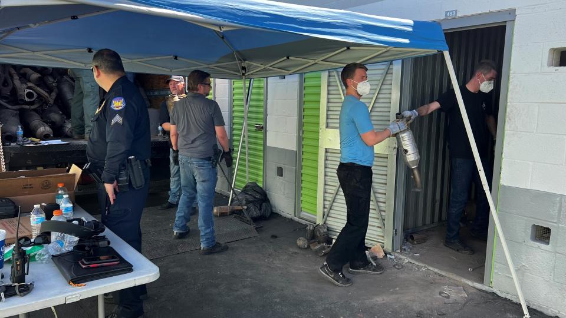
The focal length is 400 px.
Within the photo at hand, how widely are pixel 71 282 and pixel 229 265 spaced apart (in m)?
2.51

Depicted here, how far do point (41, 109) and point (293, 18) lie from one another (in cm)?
726

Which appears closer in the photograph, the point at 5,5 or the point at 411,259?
the point at 5,5

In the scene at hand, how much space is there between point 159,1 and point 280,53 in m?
2.43

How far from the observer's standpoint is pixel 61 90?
8.37 m

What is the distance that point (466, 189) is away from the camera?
14.4ft

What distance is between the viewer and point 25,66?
27.5ft

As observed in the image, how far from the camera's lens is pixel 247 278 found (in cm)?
399

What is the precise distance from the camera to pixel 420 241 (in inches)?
187

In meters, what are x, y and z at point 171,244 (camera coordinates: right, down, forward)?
(-1.34, 1.02, 4.82)

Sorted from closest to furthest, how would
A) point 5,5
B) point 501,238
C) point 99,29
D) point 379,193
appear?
1. point 5,5
2. point 501,238
3. point 99,29
4. point 379,193

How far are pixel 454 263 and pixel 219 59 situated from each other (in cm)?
363

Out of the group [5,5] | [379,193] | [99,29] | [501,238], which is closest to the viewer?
[5,5]

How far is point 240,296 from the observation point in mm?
3602

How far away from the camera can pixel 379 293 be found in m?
3.67

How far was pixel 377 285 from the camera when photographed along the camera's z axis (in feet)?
12.5

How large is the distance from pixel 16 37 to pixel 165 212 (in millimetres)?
3219

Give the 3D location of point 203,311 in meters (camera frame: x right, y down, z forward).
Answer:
(-0.66, 1.27, 3.33)

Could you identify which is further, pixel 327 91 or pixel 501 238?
pixel 327 91

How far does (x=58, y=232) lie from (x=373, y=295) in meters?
2.61

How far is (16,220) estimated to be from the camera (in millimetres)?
2754

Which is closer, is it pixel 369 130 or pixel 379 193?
pixel 369 130

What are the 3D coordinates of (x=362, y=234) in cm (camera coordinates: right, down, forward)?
(76, 72, 383)
